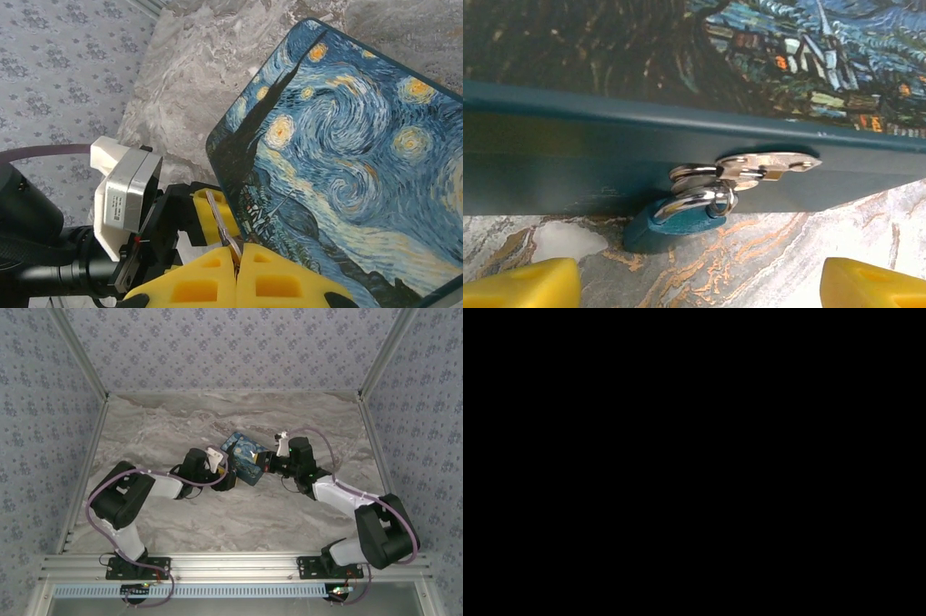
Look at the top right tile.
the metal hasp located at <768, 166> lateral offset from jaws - Right 0.013 m
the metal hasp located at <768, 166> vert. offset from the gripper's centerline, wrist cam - Up 0.038 m
